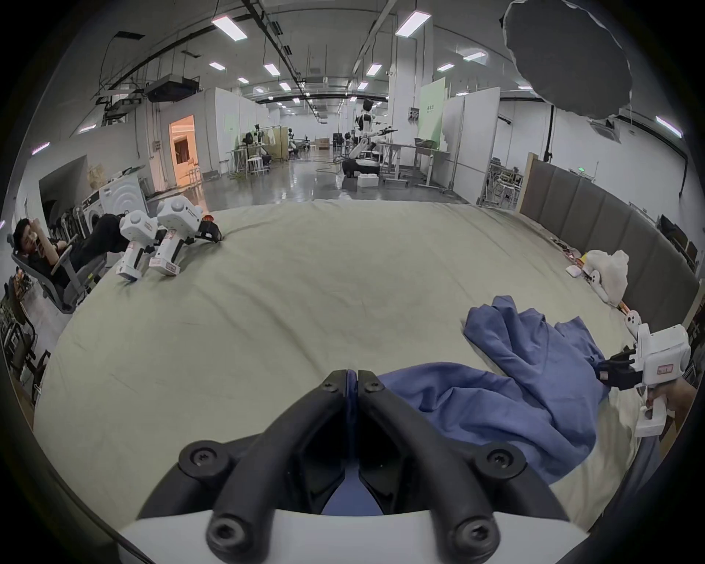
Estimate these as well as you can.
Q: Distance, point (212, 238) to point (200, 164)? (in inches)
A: 265.3
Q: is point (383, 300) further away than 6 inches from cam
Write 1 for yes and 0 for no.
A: 1
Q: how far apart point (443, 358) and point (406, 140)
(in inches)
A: 227.8
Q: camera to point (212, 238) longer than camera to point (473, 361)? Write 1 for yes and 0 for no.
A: 1
